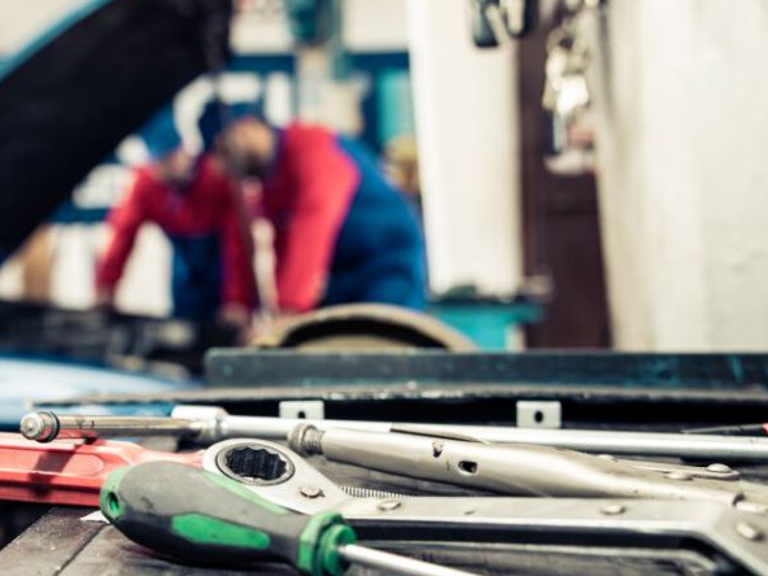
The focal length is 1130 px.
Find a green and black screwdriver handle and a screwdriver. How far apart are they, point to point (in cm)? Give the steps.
Green and black screwdriver handle: pixel (222, 520), depth ≈ 34.6 cm
Screwdriver: pixel (332, 549), depth ≈ 33.2 cm
Offset in the image plane ≈ 3.4 cm
Depth offset = 34.6 − 33.2 = 1.4 cm
Distance = √(offset in the image plane² + depth offset²) = √(3.4² + 1.4²) = 3.7 cm
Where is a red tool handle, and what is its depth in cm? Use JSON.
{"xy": [38, 466], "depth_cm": 40.5}
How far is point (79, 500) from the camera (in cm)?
40.5
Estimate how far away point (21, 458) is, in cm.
40.5
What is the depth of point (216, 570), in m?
0.36
